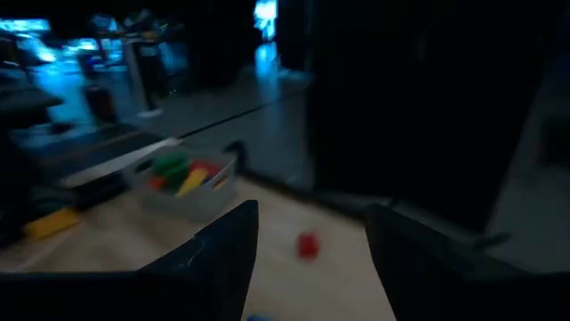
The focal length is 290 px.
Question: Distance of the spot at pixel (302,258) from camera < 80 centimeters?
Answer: Yep

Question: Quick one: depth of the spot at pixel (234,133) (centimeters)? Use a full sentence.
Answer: From where the picture was taken, the spot at pixel (234,133) is about 323.9 centimeters away.

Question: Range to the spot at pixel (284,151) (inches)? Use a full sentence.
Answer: The range from the camera to the spot at pixel (284,151) is 110.7 inches.

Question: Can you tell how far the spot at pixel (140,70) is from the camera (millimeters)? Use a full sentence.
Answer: In camera coordinates, the spot at pixel (140,70) has a depth of 3649 millimeters.

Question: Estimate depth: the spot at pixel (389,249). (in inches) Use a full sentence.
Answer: The spot at pixel (389,249) has a depth from the camera of 3.4 inches.

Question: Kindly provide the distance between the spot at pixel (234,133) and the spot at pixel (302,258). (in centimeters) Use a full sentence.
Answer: The direct distance between the spot at pixel (234,133) and the spot at pixel (302,258) works out to 288.5 centimeters.

